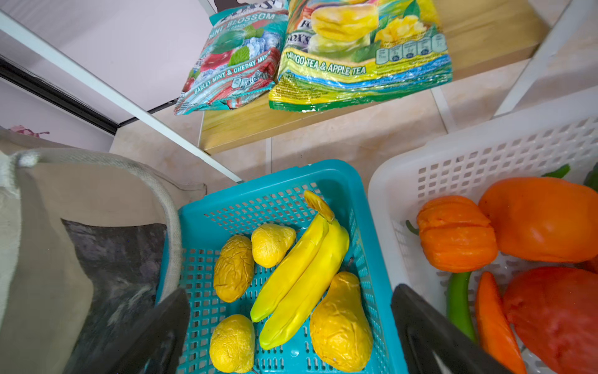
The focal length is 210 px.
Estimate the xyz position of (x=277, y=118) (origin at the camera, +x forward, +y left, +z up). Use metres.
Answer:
(0.199, 0.012, 0.052)

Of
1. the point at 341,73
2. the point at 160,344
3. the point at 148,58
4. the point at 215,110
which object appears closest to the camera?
the point at 160,344

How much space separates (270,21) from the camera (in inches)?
8.54

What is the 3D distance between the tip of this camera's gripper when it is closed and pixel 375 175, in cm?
14.2

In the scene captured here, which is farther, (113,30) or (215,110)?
(113,30)

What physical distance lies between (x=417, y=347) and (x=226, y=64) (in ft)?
0.79

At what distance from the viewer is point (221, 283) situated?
0.29 m

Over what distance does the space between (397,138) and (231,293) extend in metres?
0.31

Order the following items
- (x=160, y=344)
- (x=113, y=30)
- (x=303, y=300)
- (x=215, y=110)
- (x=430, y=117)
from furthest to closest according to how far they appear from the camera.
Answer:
(x=113, y=30), (x=430, y=117), (x=303, y=300), (x=215, y=110), (x=160, y=344)

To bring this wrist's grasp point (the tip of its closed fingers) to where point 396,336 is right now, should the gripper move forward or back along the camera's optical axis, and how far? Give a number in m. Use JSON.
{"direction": "forward", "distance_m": 0.058}

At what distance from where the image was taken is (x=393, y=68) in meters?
0.14

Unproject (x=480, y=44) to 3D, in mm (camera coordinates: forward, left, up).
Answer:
(145, -132, 86)

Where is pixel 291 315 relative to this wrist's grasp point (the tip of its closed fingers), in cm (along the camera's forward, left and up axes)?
(15.0, -0.2, -10.0)

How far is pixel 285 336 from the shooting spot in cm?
23.9

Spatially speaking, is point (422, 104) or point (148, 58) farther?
point (148, 58)

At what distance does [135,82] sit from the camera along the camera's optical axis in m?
0.60

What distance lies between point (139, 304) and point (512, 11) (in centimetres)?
41.8

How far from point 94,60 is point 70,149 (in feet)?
1.82

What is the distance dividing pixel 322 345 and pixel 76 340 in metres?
0.21

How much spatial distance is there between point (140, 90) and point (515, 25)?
79.0 cm

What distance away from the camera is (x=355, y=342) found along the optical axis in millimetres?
193

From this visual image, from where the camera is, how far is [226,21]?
0.25 m

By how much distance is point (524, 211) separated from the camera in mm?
170

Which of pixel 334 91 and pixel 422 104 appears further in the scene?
pixel 422 104

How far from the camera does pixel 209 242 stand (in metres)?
0.32

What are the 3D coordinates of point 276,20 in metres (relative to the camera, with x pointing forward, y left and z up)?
(0.216, 0.015, 0.152)

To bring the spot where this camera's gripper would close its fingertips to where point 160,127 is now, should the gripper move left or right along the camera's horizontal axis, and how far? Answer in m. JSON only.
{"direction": "left", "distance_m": 0.113}
